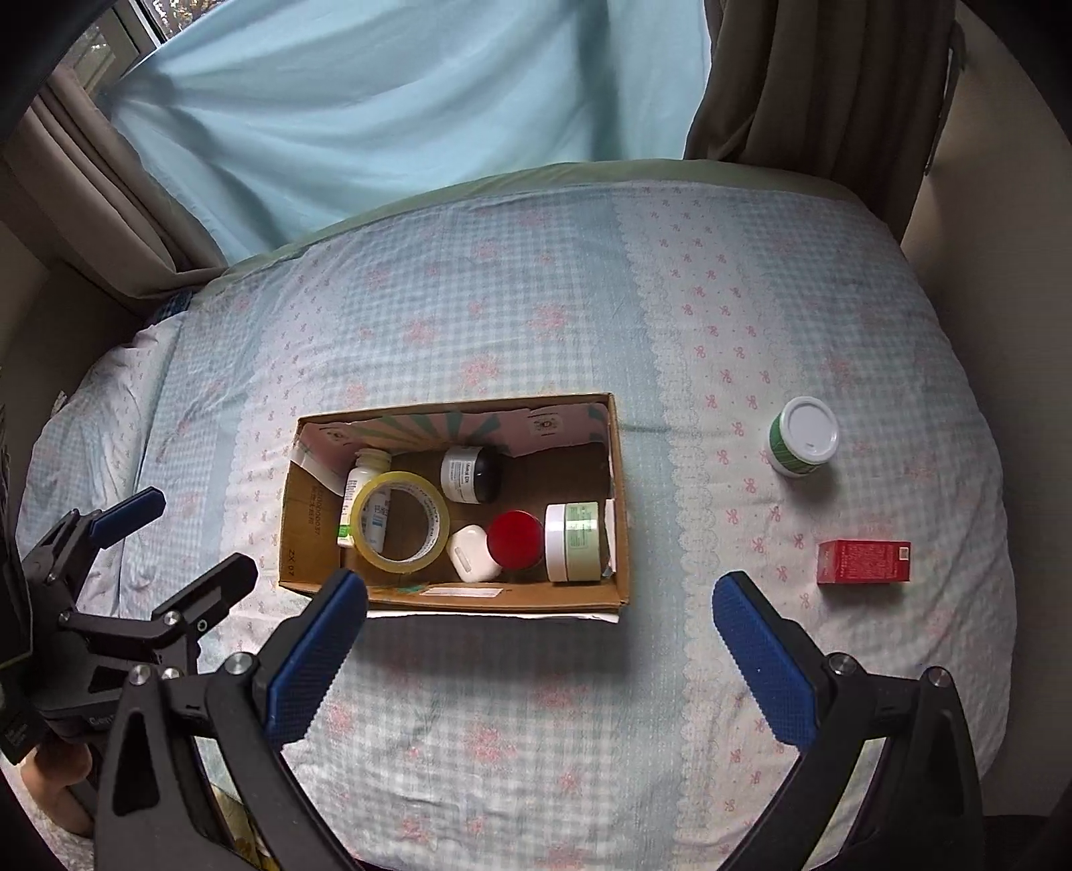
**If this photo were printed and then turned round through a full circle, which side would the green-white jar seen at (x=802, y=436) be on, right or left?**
right

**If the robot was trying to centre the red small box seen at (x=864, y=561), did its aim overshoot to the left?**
yes

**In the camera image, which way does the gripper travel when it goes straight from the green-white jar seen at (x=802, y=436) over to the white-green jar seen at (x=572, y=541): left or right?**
left

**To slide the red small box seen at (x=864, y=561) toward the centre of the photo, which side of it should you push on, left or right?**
right

